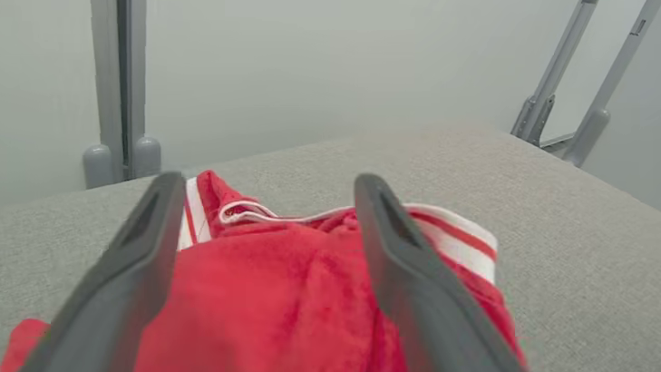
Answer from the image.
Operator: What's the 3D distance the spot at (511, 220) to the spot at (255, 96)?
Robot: 43.6 cm
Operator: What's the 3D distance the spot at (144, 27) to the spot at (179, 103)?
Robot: 12.4 cm
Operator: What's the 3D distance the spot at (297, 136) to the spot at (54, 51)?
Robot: 41.5 cm
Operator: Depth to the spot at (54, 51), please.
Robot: 48.6 cm
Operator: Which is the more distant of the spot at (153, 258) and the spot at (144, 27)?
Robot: The spot at (144, 27)
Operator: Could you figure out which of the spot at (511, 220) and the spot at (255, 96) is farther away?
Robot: The spot at (255, 96)
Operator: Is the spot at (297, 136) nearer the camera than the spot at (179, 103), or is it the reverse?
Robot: The spot at (179, 103)
